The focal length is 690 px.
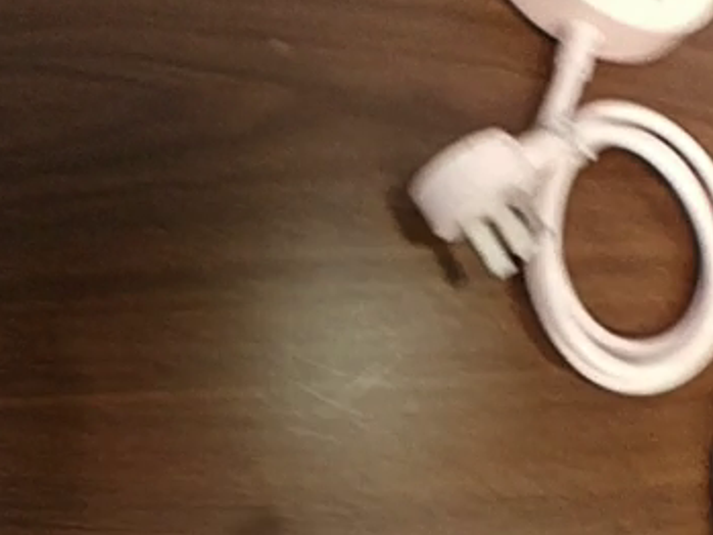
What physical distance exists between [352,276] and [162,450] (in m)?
0.080

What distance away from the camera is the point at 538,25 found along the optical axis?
0.245 m

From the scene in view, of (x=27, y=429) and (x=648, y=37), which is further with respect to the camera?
(x=648, y=37)

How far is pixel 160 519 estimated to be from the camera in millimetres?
193

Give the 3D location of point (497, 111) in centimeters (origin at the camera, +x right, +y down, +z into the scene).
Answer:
(5.1, -5.6, 23.9)

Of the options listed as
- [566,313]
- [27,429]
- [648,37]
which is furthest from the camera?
[648,37]

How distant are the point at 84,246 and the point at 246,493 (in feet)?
0.299

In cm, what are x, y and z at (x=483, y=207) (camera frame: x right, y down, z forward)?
(3.8, -1.8, 20.3)

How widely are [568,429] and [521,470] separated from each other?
0.022 m

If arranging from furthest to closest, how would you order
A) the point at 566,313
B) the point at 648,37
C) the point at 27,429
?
1. the point at 648,37
2. the point at 566,313
3. the point at 27,429

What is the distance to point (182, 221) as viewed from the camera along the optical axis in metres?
0.209

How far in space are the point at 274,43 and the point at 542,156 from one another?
0.097 m

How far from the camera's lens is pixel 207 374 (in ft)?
0.666

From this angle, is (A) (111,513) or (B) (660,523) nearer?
(A) (111,513)

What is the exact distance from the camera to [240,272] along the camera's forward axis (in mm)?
210

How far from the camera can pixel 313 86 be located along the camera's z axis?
0.226 meters

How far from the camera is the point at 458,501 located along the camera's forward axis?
8.40 inches

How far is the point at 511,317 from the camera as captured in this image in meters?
0.227

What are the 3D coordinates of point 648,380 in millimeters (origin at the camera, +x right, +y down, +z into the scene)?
(103, 39, 224)

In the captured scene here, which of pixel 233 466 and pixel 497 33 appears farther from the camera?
pixel 497 33

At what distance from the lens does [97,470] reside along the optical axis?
0.191m

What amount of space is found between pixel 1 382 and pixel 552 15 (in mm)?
227

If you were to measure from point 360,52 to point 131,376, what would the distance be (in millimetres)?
133
